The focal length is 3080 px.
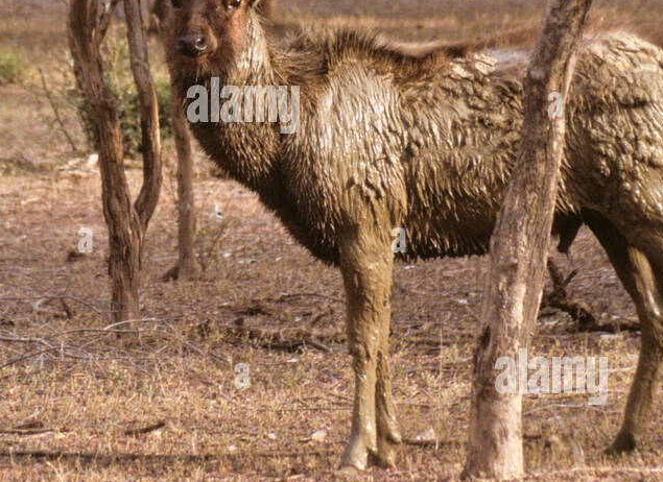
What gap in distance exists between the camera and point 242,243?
22641 millimetres

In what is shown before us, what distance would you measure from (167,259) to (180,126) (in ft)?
11.6

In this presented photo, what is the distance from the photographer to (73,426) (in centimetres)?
1493

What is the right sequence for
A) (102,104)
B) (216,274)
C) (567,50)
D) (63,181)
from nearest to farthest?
1. (567,50)
2. (102,104)
3. (216,274)
4. (63,181)

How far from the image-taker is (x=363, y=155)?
44.8 feet

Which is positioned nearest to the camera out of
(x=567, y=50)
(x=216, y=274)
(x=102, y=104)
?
(x=567, y=50)

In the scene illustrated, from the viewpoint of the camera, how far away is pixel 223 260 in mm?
21781

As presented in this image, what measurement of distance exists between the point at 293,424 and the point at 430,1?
2230 centimetres

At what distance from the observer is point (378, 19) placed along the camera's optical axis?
113 feet

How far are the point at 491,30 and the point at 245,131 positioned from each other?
59.8ft

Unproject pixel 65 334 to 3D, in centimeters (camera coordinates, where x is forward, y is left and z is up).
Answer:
(1622, 140, -49)

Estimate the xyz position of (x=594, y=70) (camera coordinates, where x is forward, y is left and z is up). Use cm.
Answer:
(1337, -114, 74)

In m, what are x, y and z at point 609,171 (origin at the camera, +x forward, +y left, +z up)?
(13.22, -1.19, 0.30)

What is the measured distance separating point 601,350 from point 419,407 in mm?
1891

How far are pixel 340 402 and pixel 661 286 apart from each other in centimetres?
227

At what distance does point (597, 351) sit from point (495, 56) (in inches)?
127

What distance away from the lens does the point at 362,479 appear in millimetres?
12870

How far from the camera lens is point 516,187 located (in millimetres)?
12353

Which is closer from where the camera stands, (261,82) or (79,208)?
(261,82)

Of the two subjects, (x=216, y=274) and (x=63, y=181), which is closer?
(x=216, y=274)

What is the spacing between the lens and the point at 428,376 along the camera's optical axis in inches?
641

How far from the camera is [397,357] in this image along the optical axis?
16995 mm

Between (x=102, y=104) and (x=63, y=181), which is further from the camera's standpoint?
(x=63, y=181)
